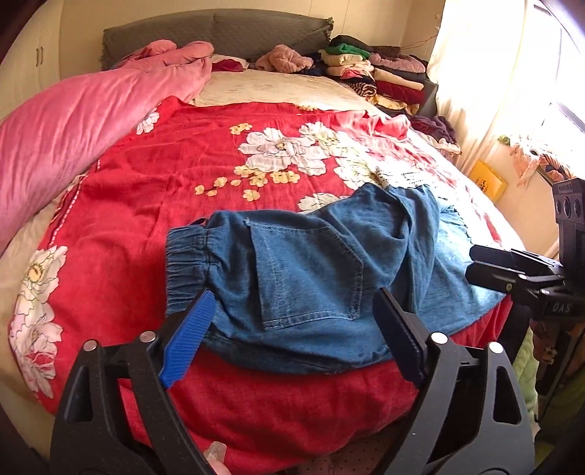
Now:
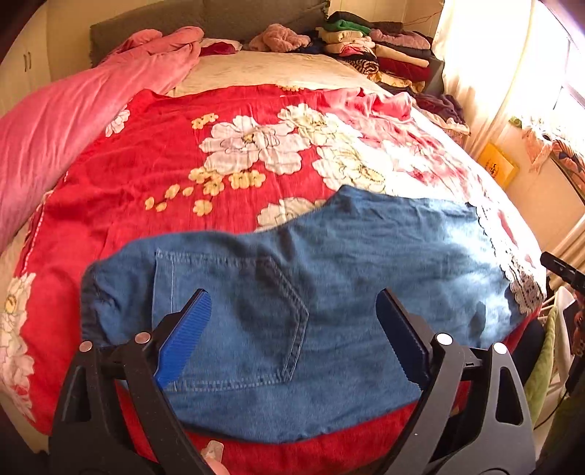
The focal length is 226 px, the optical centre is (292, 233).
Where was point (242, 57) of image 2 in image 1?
[251, 75]
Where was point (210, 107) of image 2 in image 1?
[238, 118]
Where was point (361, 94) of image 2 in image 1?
[366, 116]
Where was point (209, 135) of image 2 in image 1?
[245, 141]
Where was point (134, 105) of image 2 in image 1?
[163, 108]
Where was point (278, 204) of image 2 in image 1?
[312, 196]
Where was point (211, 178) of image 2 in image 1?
[254, 174]
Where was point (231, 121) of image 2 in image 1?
[263, 131]
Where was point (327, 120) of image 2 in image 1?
[339, 136]
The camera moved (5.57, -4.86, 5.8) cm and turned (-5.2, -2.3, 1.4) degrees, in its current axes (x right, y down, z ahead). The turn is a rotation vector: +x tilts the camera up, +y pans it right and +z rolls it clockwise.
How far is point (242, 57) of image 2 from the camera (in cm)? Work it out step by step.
In image 1: (251, 75)
Lens distortion: too large to triangulate
Depth: about 101.8 cm
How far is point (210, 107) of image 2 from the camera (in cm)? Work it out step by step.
In image 1: (238, 118)
Lens distortion: too large to triangulate
Depth: about 39.2 cm
